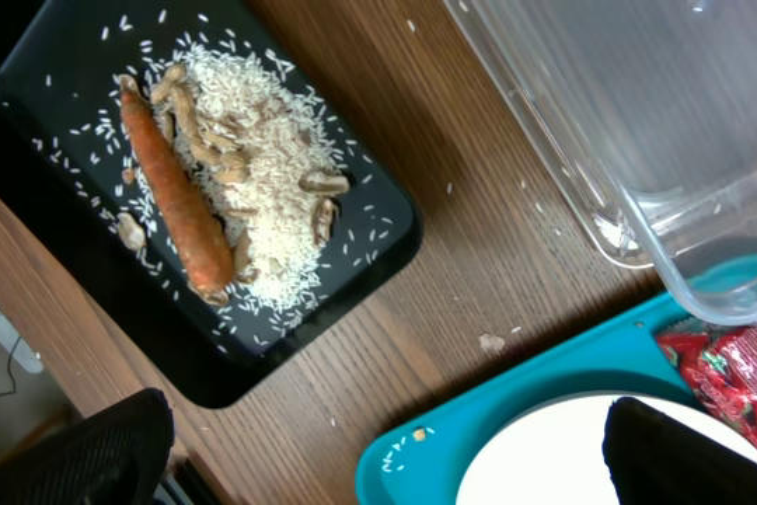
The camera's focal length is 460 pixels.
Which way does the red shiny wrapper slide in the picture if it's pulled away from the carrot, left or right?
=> Right
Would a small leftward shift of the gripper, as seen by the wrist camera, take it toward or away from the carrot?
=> Toward
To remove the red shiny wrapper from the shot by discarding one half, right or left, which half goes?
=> Right
